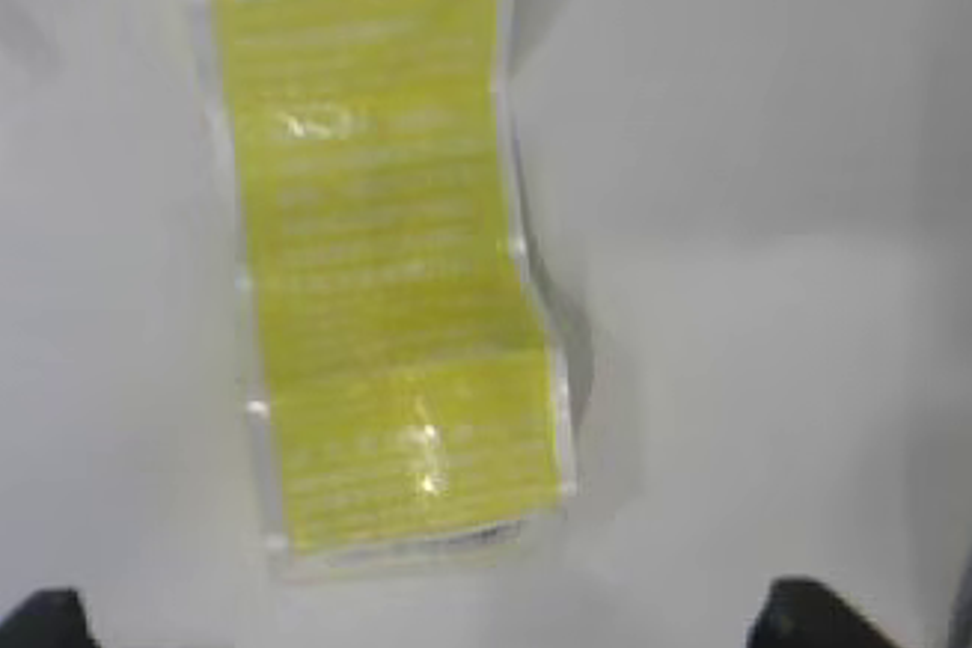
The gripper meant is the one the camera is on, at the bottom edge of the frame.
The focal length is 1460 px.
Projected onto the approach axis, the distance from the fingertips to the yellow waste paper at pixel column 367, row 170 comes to 8 centimetres.
